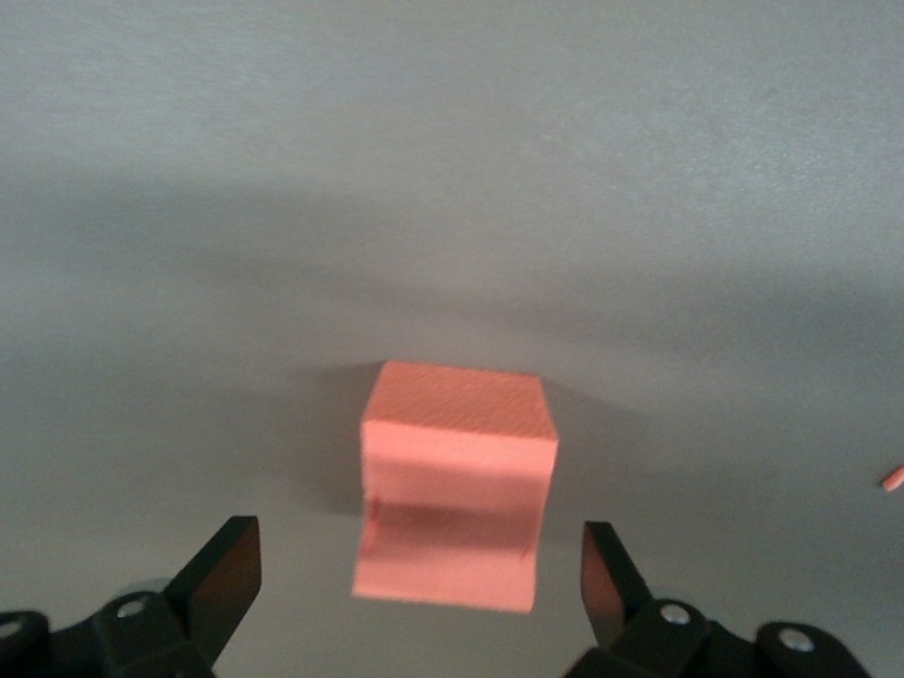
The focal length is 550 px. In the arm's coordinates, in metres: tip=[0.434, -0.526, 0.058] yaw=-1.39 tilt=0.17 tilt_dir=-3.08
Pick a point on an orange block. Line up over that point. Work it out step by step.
Orange block: at (459, 444)
Going straight down, the gripper lands at: (422, 547)
Gap right in the image ≈ 0.011 m
Gap up in the image ≈ 0.034 m
Image right, in the arm's axes = (cos(yaw), sin(yaw)) = (cos(-1.39), sin(-1.39)) = (0.180, -0.984)
Image up, in the arm's axes = (-sin(yaw), cos(yaw)) = (0.984, 0.180)
Move = gap right × image right + gap up × image up = 0.011 × (0.180, -0.984) + 0.034 × (0.984, 0.180) = (0.035, -0.005) m
Target = tip + move = (0.434, -0.526) + (0.035, -0.005) = (0.469, -0.531) m
Length of the move = √(0.035² + (-0.005)²) = 0.035 m
Lined up to begin with (within 0.02 m)? 0.035 ≥ 0.02, so no
